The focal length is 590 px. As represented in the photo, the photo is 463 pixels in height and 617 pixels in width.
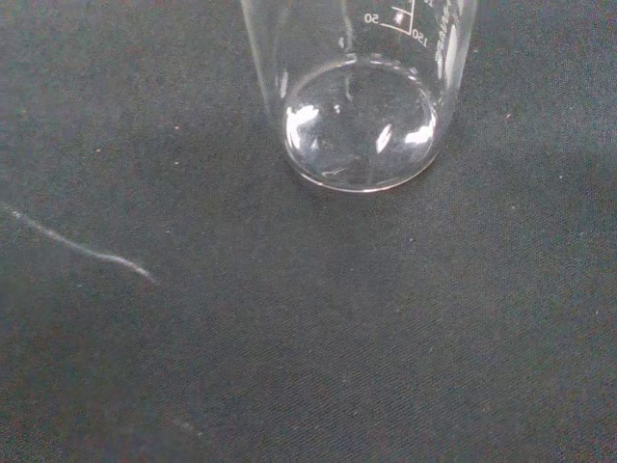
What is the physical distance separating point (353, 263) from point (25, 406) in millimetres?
111

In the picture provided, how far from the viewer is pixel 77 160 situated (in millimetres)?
225

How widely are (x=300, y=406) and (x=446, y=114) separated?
11.1 centimetres

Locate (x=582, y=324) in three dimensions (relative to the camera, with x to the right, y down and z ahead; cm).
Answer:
(8.2, 2.8, 18.0)

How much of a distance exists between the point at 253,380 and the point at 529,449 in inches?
3.20

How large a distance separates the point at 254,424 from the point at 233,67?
0.142 m

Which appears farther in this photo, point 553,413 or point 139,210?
point 139,210

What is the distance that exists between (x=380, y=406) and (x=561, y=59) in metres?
0.150

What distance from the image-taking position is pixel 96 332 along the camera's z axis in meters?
0.192

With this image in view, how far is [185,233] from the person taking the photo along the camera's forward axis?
20.6cm

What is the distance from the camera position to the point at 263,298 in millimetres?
192

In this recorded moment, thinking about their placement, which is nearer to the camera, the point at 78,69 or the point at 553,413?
the point at 553,413

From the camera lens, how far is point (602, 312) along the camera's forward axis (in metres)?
0.181

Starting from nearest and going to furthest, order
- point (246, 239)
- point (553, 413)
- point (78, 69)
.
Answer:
point (553, 413) < point (246, 239) < point (78, 69)

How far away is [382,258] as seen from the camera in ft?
0.641

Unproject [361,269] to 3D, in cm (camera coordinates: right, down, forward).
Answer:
(1.6, 1.2, 19.4)

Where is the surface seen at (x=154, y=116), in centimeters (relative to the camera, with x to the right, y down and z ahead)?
(-6.1, -4.6, 23.2)

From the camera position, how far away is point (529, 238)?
194 mm

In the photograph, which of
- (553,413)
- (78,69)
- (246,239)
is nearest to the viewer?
(553,413)

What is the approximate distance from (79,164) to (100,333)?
0.070 metres

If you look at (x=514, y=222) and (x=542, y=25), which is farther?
(x=542, y=25)

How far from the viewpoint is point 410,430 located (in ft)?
0.557

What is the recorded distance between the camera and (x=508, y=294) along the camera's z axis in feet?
0.610
